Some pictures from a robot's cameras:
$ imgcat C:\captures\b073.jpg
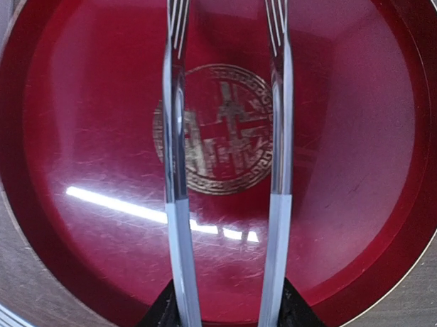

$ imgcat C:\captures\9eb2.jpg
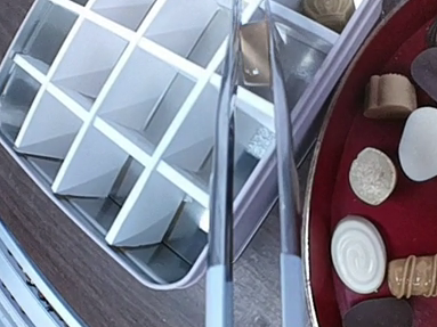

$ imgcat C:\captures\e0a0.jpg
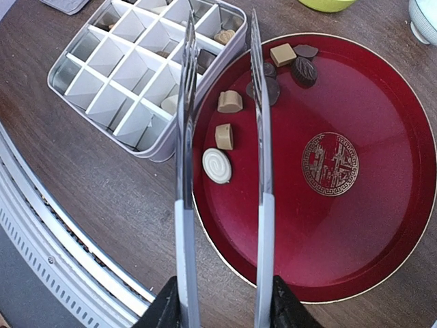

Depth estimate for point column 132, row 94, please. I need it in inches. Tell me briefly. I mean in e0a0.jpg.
It's roughly 8.2 in from the lens.
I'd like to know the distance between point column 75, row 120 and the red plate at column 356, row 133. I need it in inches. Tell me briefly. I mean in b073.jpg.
Just about 6.6 in.
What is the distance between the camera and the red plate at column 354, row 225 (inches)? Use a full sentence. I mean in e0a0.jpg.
The red plate at column 354, row 225 sits about 9.0 in away.
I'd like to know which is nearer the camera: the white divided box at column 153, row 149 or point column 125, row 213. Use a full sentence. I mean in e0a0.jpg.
The nearer one is the white divided box at column 153, row 149.
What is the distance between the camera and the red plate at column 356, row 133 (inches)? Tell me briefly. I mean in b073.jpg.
Maybe 4.7 in.
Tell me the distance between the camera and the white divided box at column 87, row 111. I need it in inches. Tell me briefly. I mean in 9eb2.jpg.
About 7.6 in.
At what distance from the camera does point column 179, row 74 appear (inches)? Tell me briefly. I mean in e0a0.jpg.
Close to 8.8 in.
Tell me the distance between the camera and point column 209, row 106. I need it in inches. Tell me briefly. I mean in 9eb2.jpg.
7.1 in or so.
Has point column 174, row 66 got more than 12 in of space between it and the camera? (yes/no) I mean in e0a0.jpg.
no
